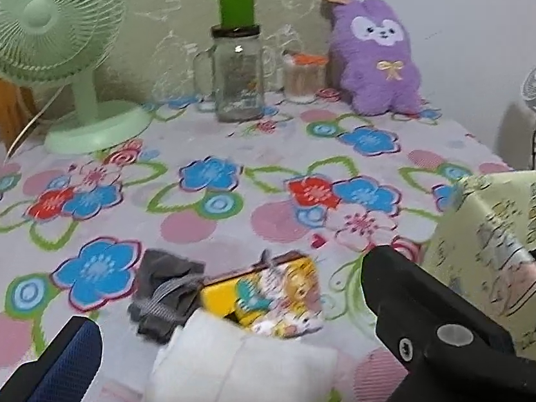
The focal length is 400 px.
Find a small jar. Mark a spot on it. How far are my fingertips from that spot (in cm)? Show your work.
Where the fingertips would meet: pixel (262, 310), depth ≈ 13.1 cm
Small jar: pixel (303, 69), depth ≈ 60.2 cm
Forward = object depth - fingertip depth = 60.2 - 13.1 = 47.1 cm
Right of the fingertips ≈ 6.5 cm
Down from the fingertips ≈ -25.2 cm
Total distance = √(forward² + right² + down²) = √(47.1² + 6.5² + (-25.2)²) = 53.8 cm
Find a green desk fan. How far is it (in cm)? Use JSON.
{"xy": [46, 8], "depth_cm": 36.3}
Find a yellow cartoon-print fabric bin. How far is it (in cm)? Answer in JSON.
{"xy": [522, 197], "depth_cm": 24.4}
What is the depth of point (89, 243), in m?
0.349
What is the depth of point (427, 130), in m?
0.542
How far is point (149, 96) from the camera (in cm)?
67.3
